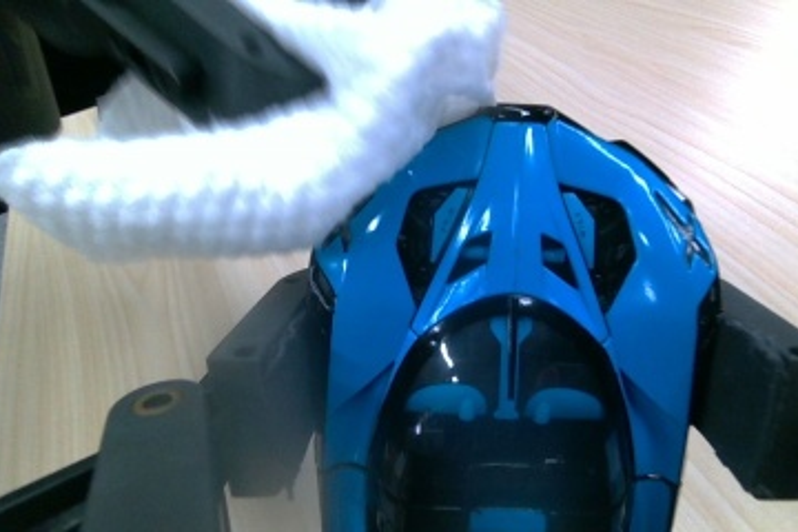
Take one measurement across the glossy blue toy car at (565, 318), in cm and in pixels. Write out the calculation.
Actual size ≈ 5.7 cm
Opposite edges: (331, 318), (710, 318)
Size in pixels = 710 − 331 = 379 px
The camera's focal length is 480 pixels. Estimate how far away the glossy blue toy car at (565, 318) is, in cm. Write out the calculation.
Depth = focal length × actual size / size in pixels = 480 × 5.7 / 379 = 7.2 cm
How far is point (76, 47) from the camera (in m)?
0.083
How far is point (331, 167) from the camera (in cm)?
7.6
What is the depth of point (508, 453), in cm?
7.0
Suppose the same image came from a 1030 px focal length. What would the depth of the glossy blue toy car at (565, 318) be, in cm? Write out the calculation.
Depth = focal length × actual size / size in pixels = 1030 × 5.7 / 379 = 15.5 cm
